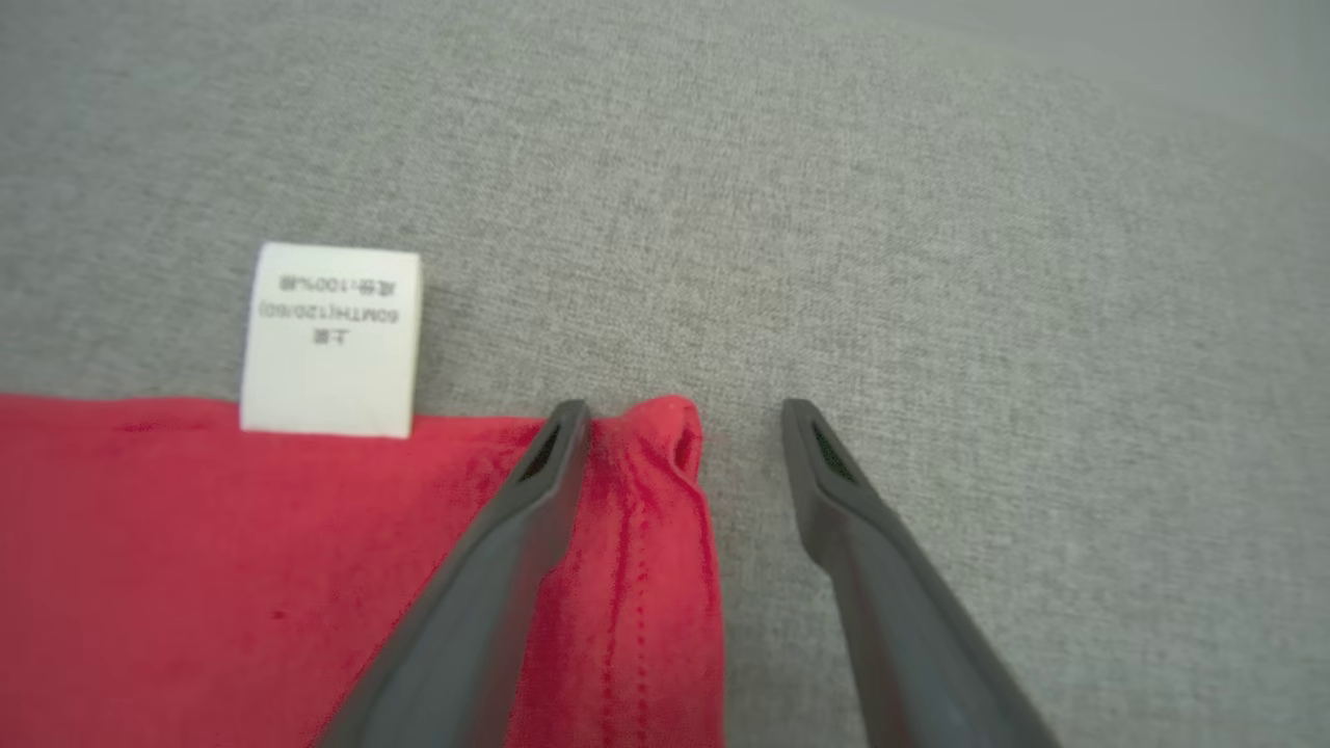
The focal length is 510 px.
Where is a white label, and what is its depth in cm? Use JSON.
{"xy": [335, 304], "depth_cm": 8.8}
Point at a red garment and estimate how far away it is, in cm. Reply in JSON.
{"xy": [223, 554], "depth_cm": 8.1}
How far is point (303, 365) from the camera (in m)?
0.088
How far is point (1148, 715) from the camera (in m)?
0.097
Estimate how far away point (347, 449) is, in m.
0.089
